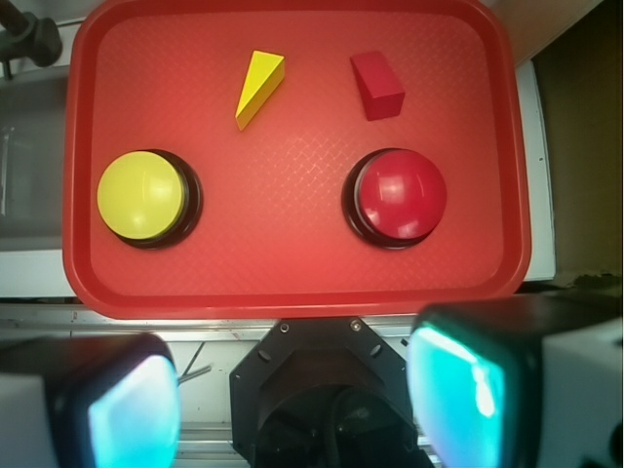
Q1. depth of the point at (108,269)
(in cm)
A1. 27.4 cm

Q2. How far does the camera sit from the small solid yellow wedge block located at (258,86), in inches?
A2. 10.1 in

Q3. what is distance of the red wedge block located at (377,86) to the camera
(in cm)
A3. 26.8 cm

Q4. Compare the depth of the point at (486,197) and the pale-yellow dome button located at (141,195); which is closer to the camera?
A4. the pale-yellow dome button located at (141,195)

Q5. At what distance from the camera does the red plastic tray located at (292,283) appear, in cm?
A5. 27.8 cm

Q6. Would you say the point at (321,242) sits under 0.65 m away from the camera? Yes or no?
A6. yes

